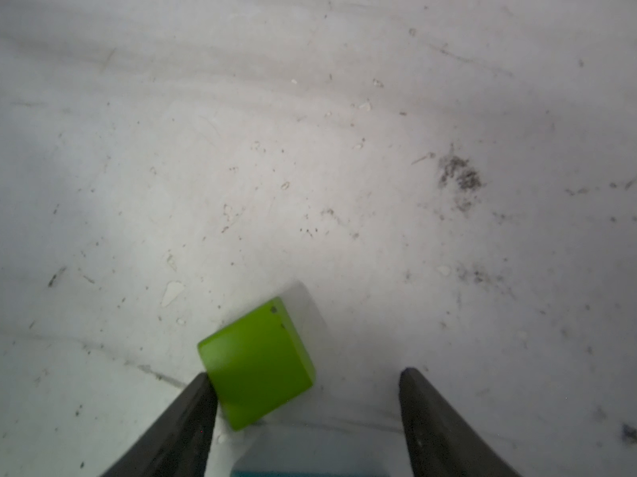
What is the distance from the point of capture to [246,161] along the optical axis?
0.360 feet

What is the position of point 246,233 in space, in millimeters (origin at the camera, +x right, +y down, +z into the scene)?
(-29, -2, 107)

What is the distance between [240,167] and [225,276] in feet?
0.139

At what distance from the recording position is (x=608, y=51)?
0.371 feet

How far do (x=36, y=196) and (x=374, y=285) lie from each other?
14.8 centimetres

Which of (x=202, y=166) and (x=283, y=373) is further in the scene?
(x=202, y=166)

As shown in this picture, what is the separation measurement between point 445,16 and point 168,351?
174 mm

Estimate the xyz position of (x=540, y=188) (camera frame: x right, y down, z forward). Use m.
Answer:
(0.085, -0.018, 0.108)

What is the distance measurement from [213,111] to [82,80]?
6.5cm

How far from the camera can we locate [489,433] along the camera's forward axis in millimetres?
100

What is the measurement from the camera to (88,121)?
0.113 meters

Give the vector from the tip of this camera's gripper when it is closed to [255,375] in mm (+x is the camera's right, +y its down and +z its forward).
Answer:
(-14, -6, -8)

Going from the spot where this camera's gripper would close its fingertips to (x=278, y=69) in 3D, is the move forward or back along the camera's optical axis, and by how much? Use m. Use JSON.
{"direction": "forward", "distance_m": 0.019}

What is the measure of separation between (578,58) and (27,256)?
0.791 feet

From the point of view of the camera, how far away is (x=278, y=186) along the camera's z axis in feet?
0.357

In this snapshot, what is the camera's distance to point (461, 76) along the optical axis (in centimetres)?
11.3

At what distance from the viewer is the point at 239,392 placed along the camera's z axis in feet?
0.288

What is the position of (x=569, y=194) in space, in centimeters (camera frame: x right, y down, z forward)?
(9.5, -1.6, 10.7)

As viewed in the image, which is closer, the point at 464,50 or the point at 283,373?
the point at 283,373

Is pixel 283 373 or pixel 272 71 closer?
pixel 283 373

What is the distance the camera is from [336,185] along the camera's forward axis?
10.9cm

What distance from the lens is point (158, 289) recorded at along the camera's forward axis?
10.5cm

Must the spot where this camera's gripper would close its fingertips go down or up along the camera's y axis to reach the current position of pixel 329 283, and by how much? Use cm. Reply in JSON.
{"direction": "up", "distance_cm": 3.1}

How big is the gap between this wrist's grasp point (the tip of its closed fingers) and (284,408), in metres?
0.015

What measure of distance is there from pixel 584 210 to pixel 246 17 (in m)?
0.157
